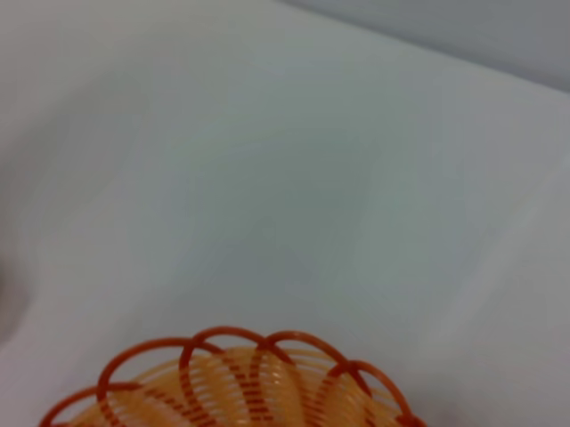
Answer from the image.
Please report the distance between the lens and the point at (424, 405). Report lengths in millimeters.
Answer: The depth is 225 mm.
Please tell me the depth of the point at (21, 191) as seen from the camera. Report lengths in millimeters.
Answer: That's 333 mm.
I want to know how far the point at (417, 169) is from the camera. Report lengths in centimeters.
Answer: 29.7 cm, roughly.
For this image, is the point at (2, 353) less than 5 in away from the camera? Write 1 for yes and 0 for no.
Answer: 0
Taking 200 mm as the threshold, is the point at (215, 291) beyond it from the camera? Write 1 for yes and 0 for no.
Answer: 1
